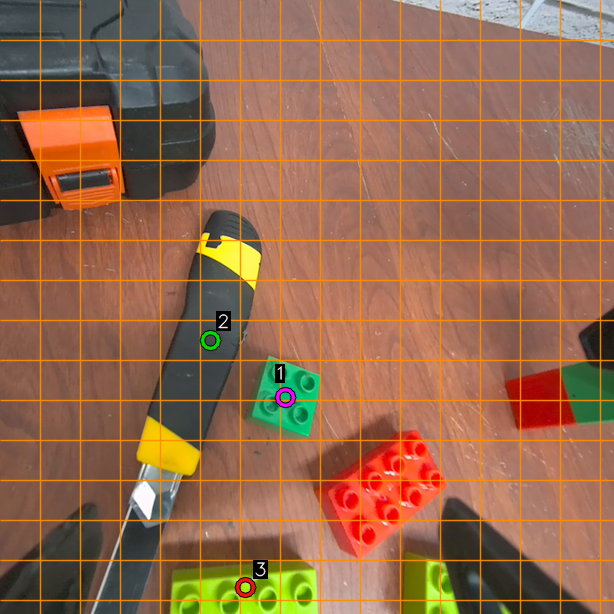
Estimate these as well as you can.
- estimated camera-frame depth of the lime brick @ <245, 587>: 14.7 cm
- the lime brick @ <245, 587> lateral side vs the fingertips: left
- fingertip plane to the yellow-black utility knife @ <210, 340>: 9.5 cm
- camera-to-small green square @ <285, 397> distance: 17.9 cm
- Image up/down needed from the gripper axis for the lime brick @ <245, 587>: down
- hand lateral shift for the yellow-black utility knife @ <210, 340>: 3.4 cm to the left
